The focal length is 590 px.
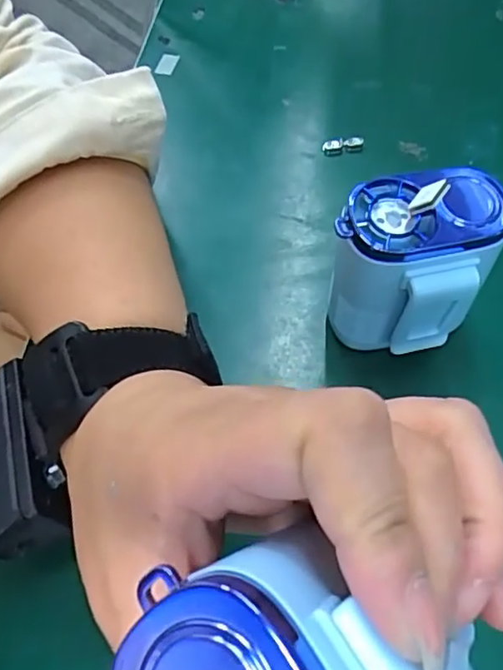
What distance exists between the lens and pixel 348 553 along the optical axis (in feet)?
0.35

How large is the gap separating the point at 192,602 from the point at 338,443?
3.7cm

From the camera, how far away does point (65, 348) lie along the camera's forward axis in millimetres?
198

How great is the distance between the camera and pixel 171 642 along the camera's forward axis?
10.6 centimetres

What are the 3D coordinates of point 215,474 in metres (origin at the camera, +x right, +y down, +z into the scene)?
(-0.007, 0.029, 0.124)

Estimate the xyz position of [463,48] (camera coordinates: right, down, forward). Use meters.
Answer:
(0.158, -0.213, 0.411)

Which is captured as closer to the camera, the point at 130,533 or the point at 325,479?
the point at 325,479

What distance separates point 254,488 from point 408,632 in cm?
3.9

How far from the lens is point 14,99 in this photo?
256 mm

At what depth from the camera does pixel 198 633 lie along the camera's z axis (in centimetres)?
10.4

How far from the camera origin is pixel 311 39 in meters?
0.40

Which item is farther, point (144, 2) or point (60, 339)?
point (144, 2)

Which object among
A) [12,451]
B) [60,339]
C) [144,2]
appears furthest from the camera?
[144,2]

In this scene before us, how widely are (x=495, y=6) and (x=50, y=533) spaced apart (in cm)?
45.5

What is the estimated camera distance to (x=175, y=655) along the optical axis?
0.347 ft

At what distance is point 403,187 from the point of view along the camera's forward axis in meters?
0.22

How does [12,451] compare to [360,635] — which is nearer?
[360,635]

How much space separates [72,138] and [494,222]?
0.17m

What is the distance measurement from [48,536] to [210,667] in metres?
0.13

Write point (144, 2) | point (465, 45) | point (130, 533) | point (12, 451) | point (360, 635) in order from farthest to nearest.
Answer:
point (144, 2) → point (465, 45) → point (12, 451) → point (130, 533) → point (360, 635)

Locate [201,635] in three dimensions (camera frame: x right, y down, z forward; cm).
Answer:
(-0.8, 5.1, 10.4)

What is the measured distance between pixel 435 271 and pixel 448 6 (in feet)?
1.06

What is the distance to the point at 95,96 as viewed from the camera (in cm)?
24.3
